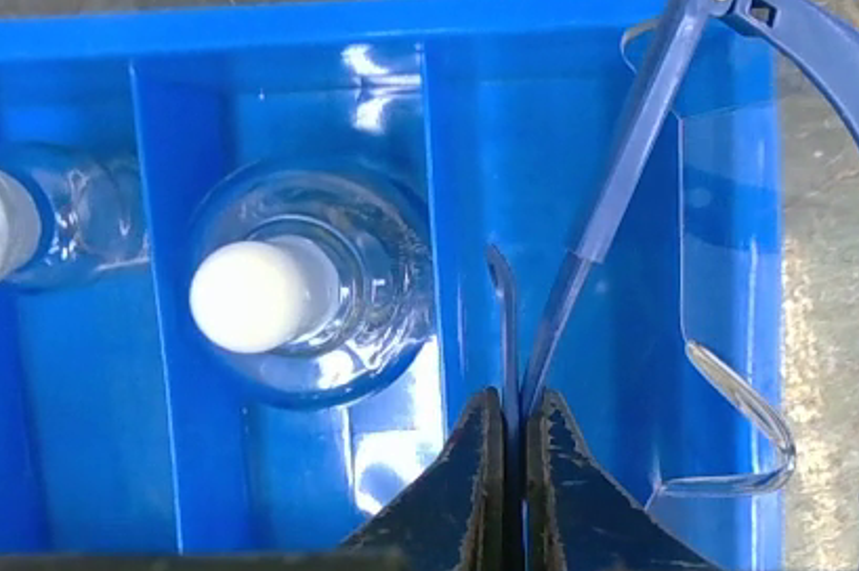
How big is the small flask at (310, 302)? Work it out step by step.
Real span ≈ 7.0 cm
Edges: (310, 171), (310, 406)
Span in pixels = 406 - 171 = 235 px
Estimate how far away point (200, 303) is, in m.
0.189
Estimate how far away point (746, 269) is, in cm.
21.2
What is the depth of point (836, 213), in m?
0.292
